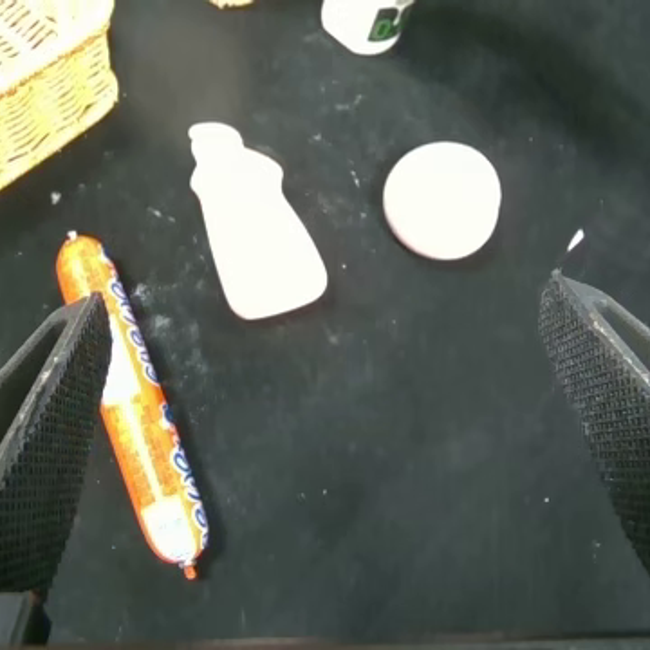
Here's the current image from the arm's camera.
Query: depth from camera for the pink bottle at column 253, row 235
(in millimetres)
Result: 308
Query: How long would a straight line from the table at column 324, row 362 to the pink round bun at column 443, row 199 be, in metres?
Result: 0.115
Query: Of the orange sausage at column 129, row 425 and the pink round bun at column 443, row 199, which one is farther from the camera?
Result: pink round bun
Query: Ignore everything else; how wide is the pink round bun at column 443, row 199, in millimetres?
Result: 66
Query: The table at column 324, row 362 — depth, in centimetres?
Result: 31.4
